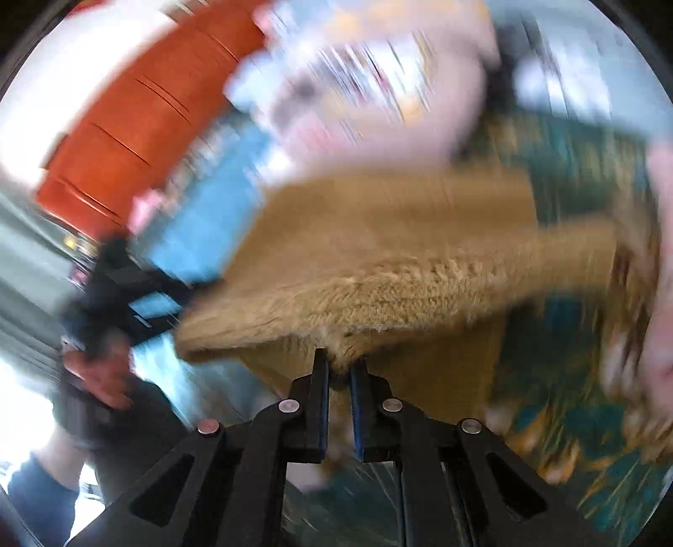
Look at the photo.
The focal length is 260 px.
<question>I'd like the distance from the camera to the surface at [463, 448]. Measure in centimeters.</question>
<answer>About 5.5 cm.</answer>
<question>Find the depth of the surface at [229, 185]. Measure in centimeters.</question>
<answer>About 47.0 cm.</answer>
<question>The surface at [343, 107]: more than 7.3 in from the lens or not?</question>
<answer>Yes.</answer>
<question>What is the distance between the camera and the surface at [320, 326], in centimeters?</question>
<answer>About 10.8 cm.</answer>
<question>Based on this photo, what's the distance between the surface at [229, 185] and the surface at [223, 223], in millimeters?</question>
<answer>About 122 mm.</answer>
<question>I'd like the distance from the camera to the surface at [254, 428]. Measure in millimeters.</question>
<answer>About 64 mm.</answer>
